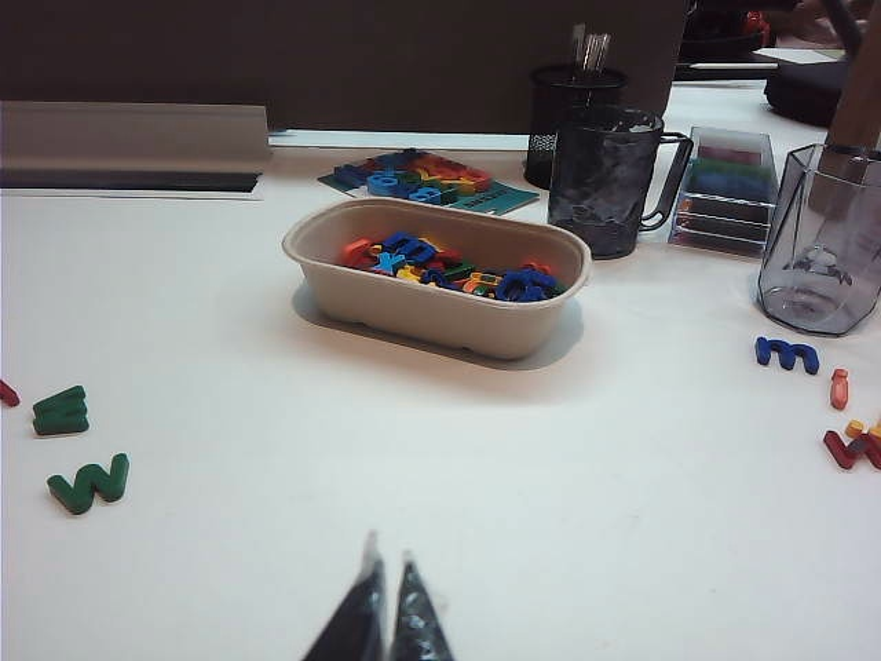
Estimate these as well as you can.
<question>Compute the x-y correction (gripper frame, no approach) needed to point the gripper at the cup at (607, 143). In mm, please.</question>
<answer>To line the gripper up with the cup at (607, 143) in its own frame, it should move 113 mm to the right and 38 mm down.</answer>
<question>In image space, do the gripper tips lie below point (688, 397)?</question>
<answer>Yes.</answer>
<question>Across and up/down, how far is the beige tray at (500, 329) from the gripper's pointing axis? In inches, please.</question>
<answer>Go 1.3 in to the right and 4.0 in down.</answer>
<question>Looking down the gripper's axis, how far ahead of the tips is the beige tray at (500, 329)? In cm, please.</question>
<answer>Approx. 23.4 cm.</answer>
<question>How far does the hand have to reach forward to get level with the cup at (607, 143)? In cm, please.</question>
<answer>38.3 cm from the fingertips.</answer>
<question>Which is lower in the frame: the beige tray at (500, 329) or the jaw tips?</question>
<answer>The jaw tips are lower in the frame.</answer>
